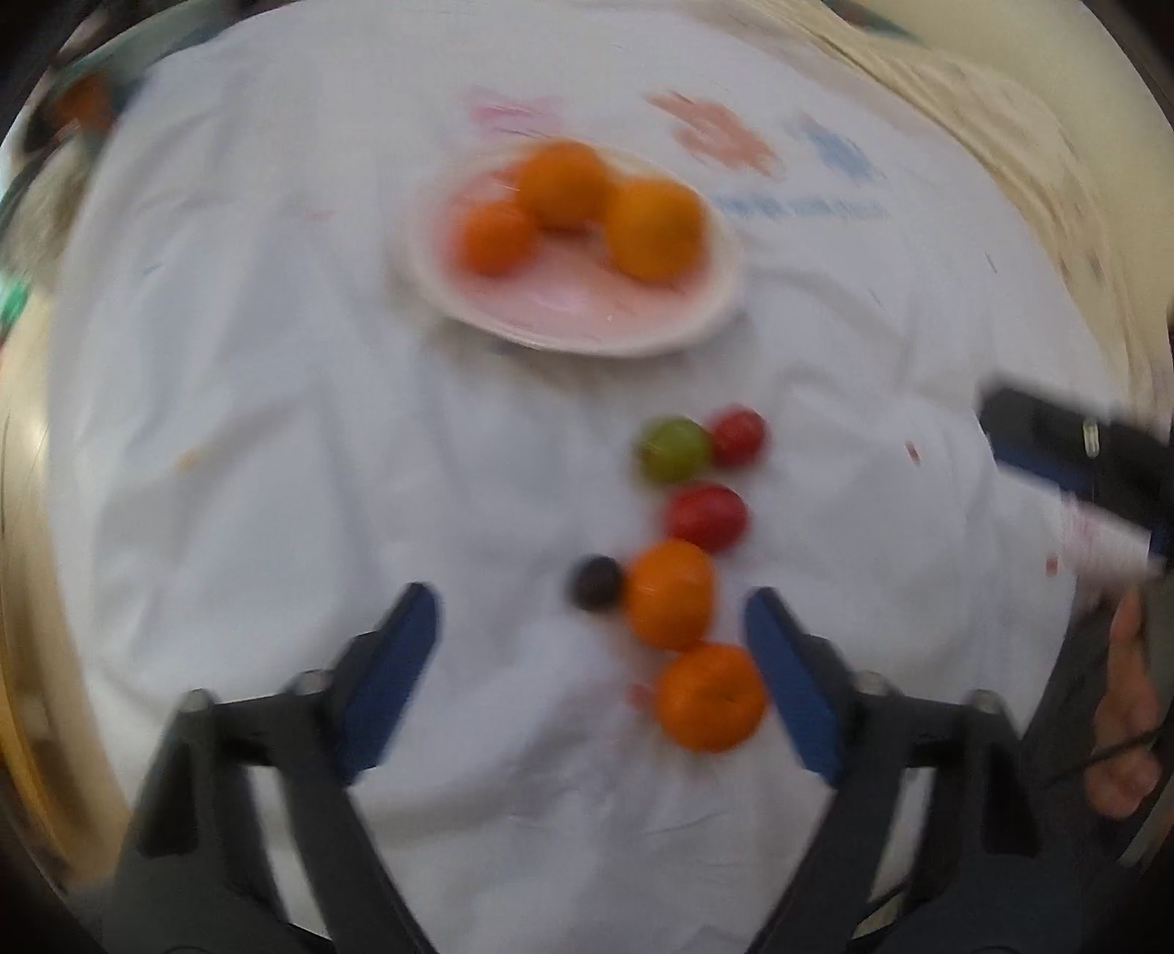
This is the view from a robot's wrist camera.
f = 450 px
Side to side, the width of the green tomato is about 3.6 cm.
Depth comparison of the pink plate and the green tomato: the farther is the pink plate.
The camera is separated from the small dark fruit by 17.6 cm.
